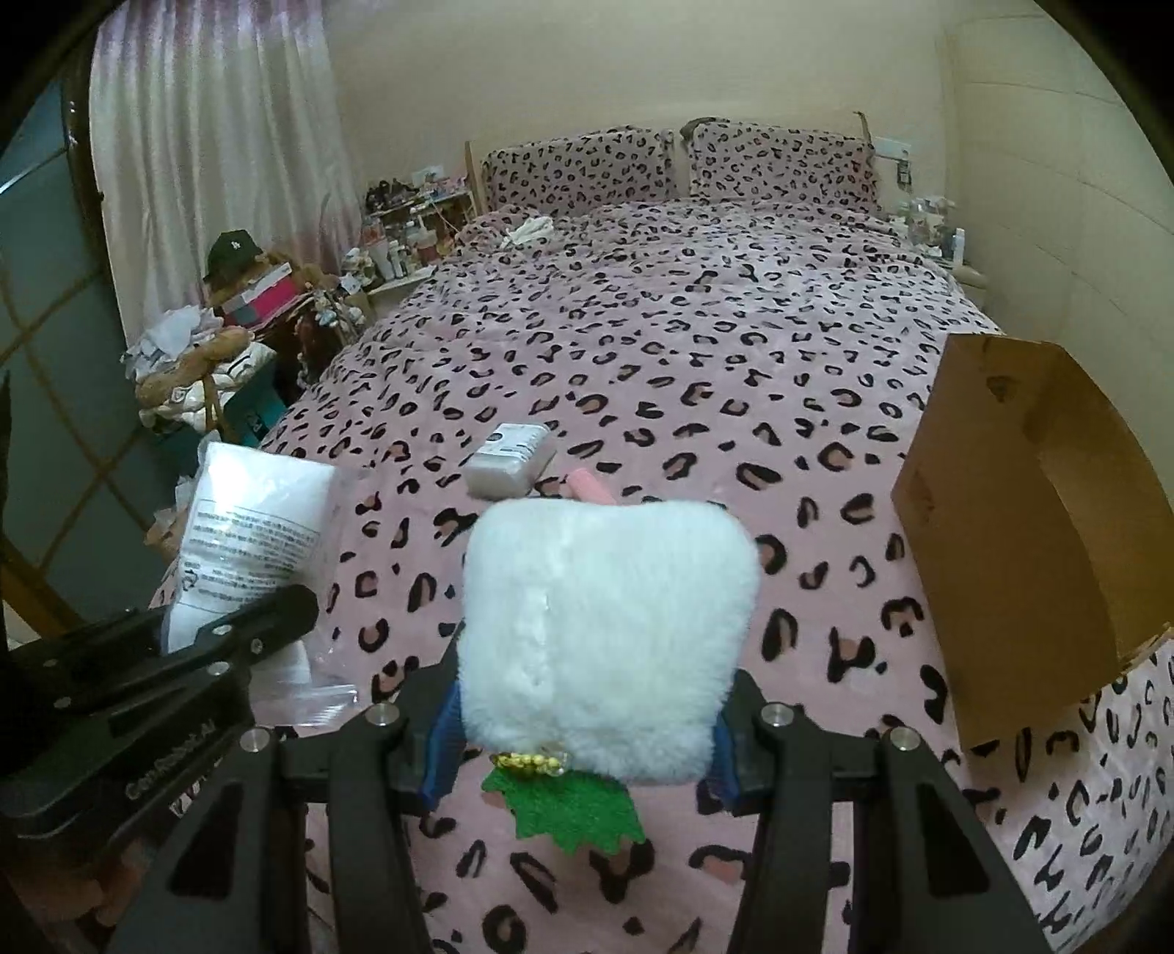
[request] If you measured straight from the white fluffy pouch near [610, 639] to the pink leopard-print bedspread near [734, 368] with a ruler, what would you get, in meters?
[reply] It's about 0.490 m.
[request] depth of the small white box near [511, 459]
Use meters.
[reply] It's 0.403 m away.
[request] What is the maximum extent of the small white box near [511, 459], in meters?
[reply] around 0.098 m
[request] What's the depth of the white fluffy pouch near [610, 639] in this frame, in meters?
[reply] That's 0.082 m.
